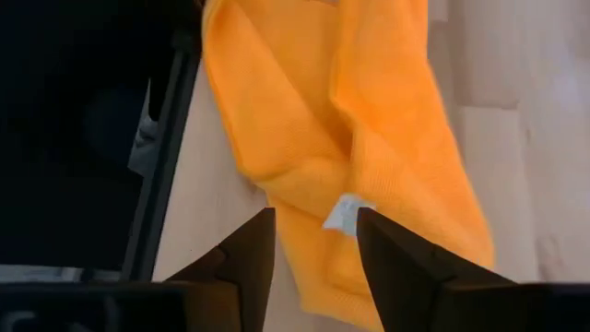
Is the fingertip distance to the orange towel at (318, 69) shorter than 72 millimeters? No.
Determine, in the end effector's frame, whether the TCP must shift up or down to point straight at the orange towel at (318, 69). Up.
